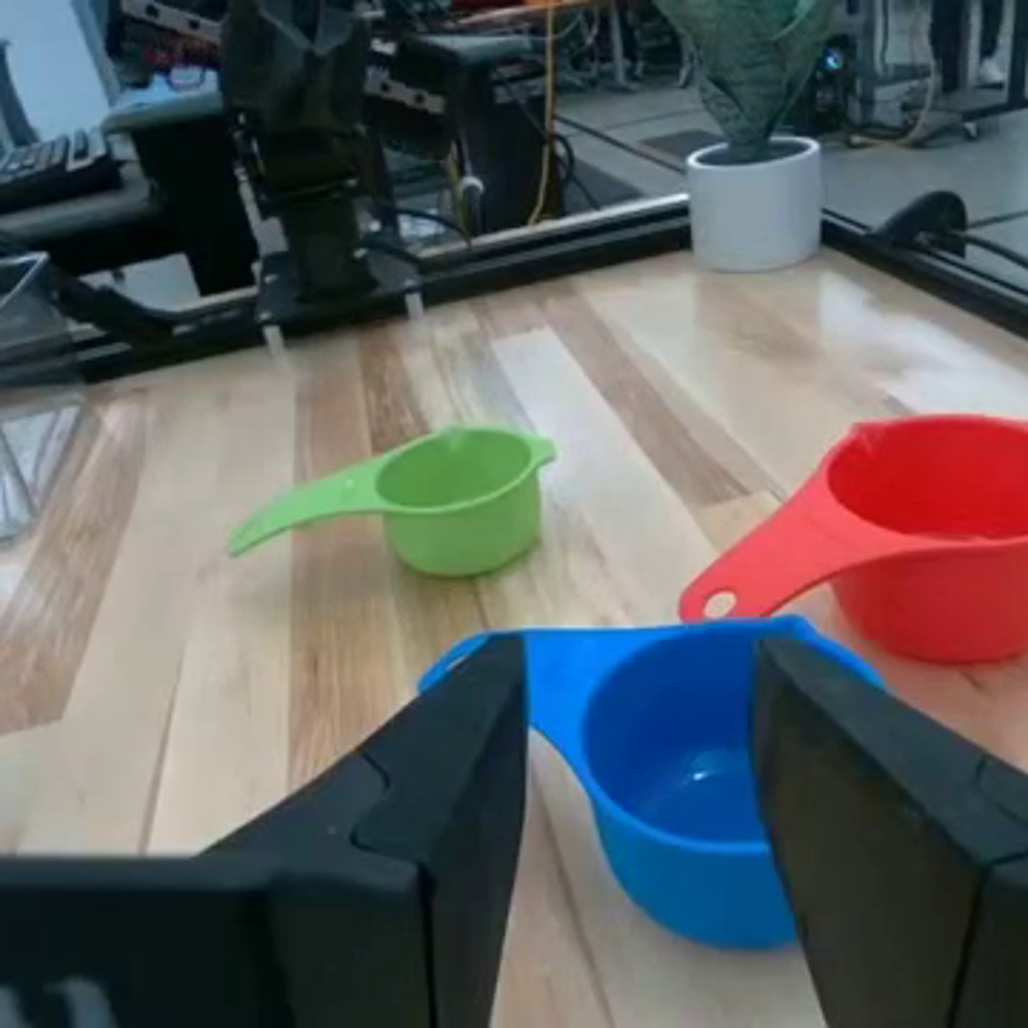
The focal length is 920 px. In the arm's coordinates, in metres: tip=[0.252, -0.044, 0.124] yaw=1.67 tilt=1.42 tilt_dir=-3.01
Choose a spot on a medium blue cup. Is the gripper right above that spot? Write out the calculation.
Medium blue cup: pixel (641, 689)
Spot straight below the gripper: below the picture
Offset right in the picture ≈ -0.003 m
Offset up in the picture ≈ 0.110 m
Picture right, in the arm's axes = (cos(yaw), sin(yaw)) = (cos(1.67), sin(1.67)) = (-0.099, 0.995)
Picture up, in the arm's axes = (-sin(yaw), cos(yaw)) = (-0.995, -0.099)
Move = offset right × picture right + offset up × picture up = -0.003 × (-0.099, 0.995) + 0.110 × (-0.995, -0.099) = (-0.109, -0.014) m
Goal = tip + move = (0.252, -0.044) + (-0.109, -0.014) = (0.143, -0.058) m
Distance to move = √((-0.109)² + (-0.014)²) = 0.110 m
Lined up (within 0.02 m)? 0.110 ≥ 0.02, so no
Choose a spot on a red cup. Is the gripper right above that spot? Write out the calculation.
Red cup: pixel (938, 515)
Spot straight below the gripper: below the picture
Offset right in the picture ≈ 0.107 m
Offset up in the picture ≈ 0.196 m
Picture right, in the arm's axes = (cos(yaw), sin(yaw)) = (cos(1.67), sin(1.67)) = (-0.099, 0.995)
Picture up, in the arm's axes = (-sin(yaw), cos(yaw)) = (-0.995, -0.099)
Move = offset right × picture right + offset up × picture up = 0.107 × (-0.099, 0.995) + 0.196 × (-0.995, -0.099) = (-0.206, 0.087) m
Goal = tip + move = (0.252, -0.044) + (-0.206, 0.087) = (0.046, 0.043) m
Distance to move = √((-0.206)² + 0.087²) = 0.224 m
Lined up (within 0.02 m)? 0.224 ≥ 0.02, so no
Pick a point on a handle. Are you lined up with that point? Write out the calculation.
Handle: pixel (344, 495)
Spot straight below the gripper: below the picture
Offset right in the picture ≈ -0.114 m
Offset up in the picture ≈ 0.242 m
Picture right, in the arm's axes = (cos(yaw), sin(yaw)) = (cos(1.67), sin(1.67)) = (-0.099, 0.995)
Picture up, in the arm's axes = (-sin(yaw), cos(yaw)) = (-0.995, -0.099)
Move = offset right × picture right + offset up × picture up = -0.114 × (-0.099, 0.995) + 0.242 × (-0.995, -0.099) = (-0.230, -0.137) m
Goal = tip + move = (0.252, -0.044) + (-0.230, -0.137) = (0.022, -0.181) m
Distance to move = √((-0.230)² + (-0.137)²) = 0.268 m
Lined up (within 0.02 m)? 0.268 ≥ 0.02, so no
